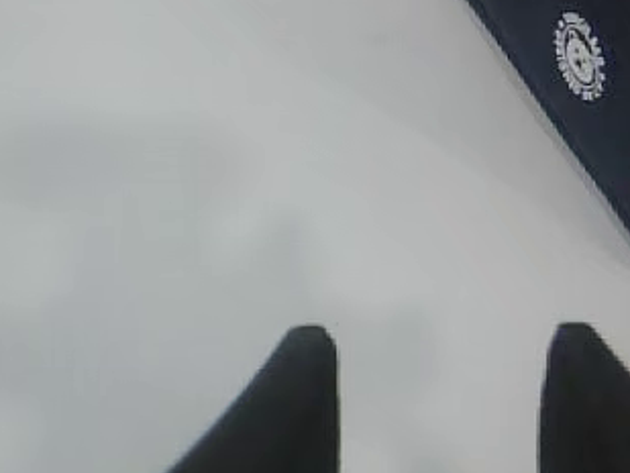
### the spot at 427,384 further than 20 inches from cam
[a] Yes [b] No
[b] No

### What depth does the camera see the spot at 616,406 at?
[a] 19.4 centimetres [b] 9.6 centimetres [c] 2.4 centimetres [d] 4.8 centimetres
[b] 9.6 centimetres

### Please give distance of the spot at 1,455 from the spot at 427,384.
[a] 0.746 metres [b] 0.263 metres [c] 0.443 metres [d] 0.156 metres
[d] 0.156 metres

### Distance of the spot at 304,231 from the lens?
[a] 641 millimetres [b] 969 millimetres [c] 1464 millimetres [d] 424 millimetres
[d] 424 millimetres

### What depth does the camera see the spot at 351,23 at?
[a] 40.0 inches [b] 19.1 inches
[b] 19.1 inches

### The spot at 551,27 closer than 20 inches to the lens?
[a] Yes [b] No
[a] Yes

